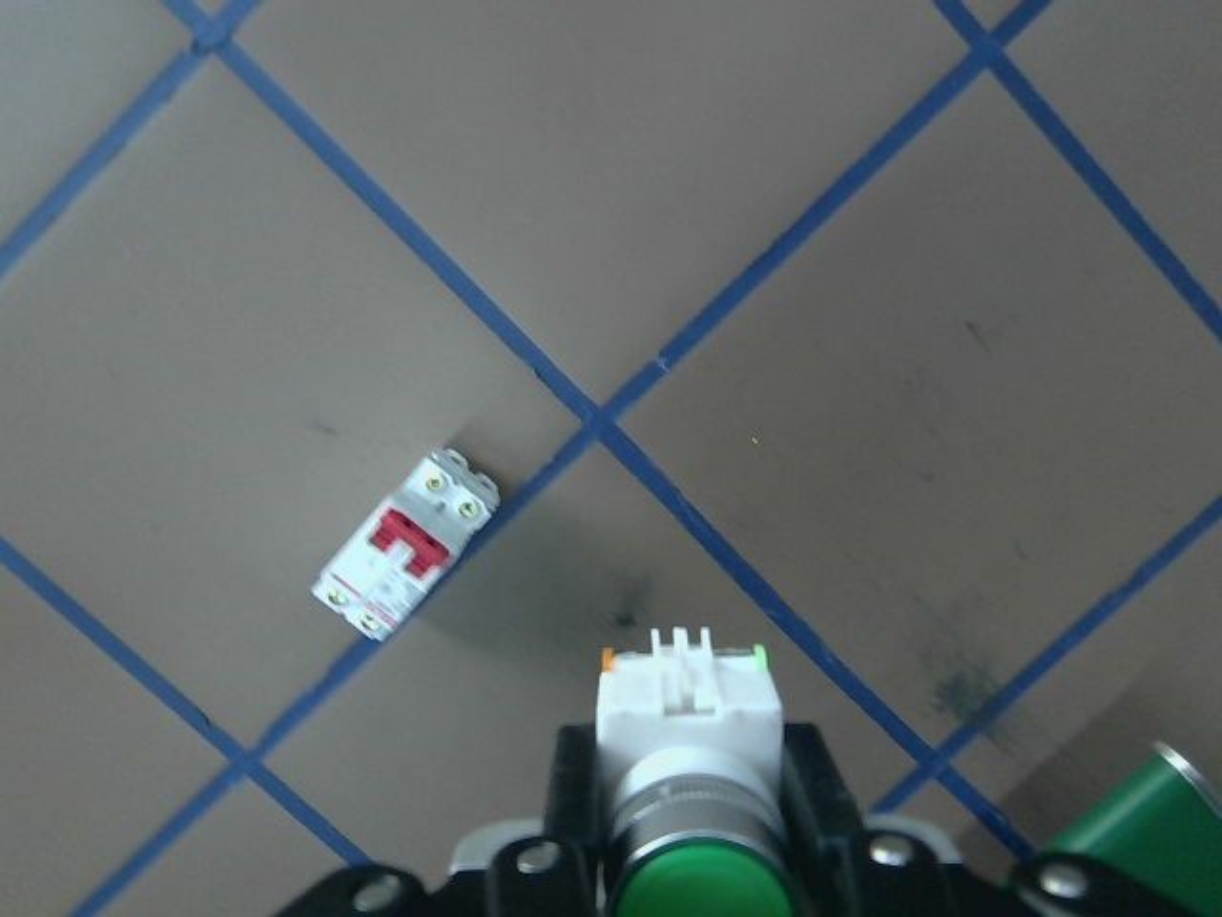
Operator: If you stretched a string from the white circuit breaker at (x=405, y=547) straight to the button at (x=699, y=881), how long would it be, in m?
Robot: 0.277m
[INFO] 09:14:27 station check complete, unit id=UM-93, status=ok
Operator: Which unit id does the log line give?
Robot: UM-93
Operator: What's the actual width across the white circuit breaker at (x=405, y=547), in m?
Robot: 0.039m
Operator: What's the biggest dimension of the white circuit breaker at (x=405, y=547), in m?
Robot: 0.085m
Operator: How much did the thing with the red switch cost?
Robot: Can't tell from the photo
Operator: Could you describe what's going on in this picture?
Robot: A dark gripper at the bottom holds a white part with a metal collar and a round green end. Beyond it, a white circuit breaker with a red switch lies on a grayish surface crossed by blue lines. Part of a green object shows in the bottom right corner.
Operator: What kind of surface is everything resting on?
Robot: A grayish surface with blue grid lines
